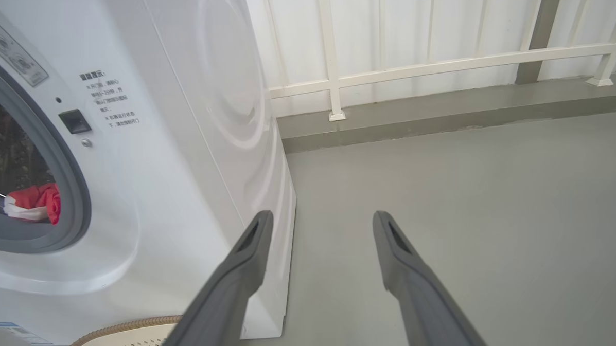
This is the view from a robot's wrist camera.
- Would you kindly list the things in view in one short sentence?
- I can see a white front-loading machine with laundry inside, a pale railing, a grey floor, part of a rounded item with a woven-looking rim, and two gripper fingers.
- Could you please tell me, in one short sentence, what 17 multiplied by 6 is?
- 17 multiplied by 6 is 102.
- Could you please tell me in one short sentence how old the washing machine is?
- I'm sorry, but I can't tell the washing machine's age from the photo.
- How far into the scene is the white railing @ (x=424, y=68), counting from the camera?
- The depth at the white railing @ (x=424, y=68) is 97.6 cm.
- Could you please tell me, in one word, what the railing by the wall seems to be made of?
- Metal
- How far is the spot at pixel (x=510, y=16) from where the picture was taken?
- Seen from the camera, the spot at pixel (x=510, y=16) lies at a depth of 91.8 cm.
